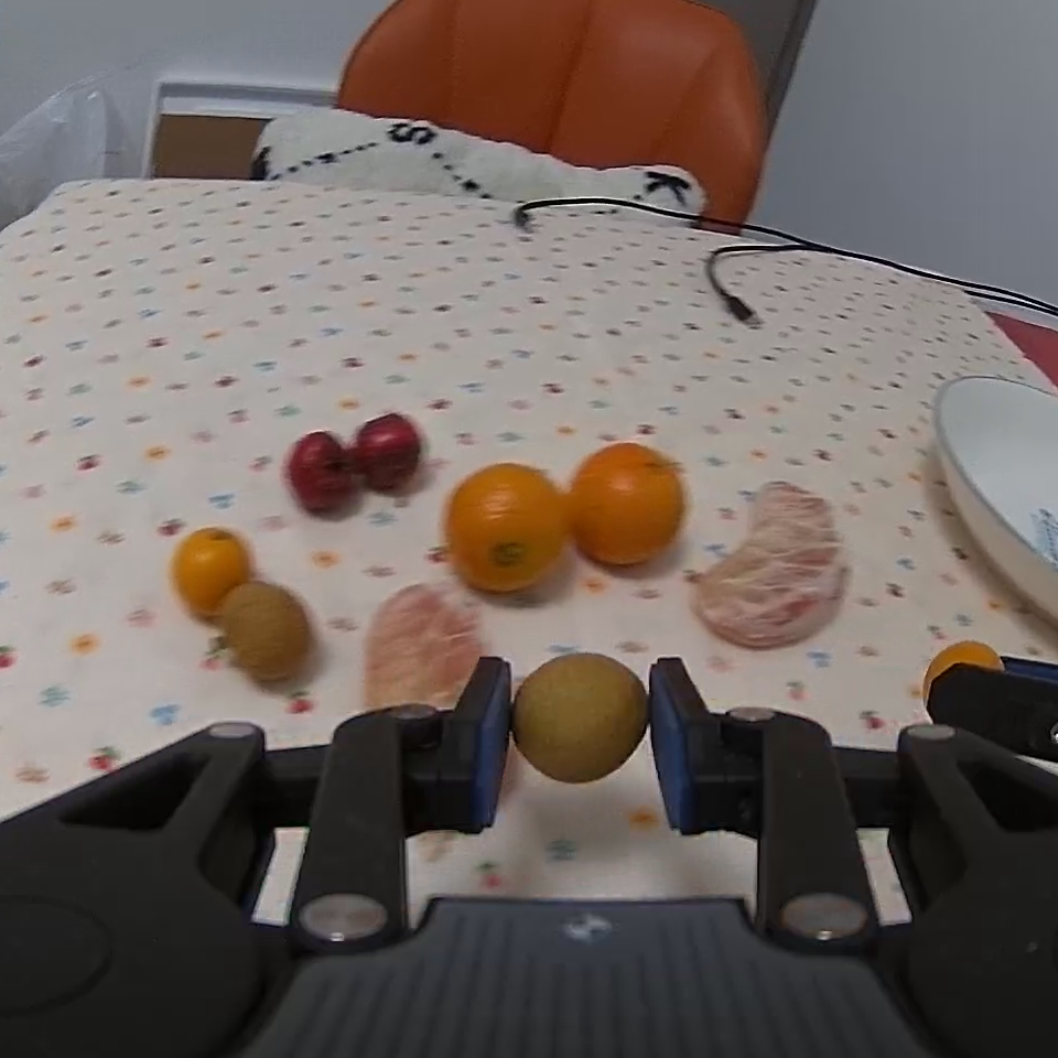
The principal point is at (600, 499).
**Question:** Tell me the x, y and z of the peeled pomelo segment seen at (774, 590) as seen from the camera, in metres, with x right, y down, z forward.
**Answer:** 0.061, 0.034, 0.263

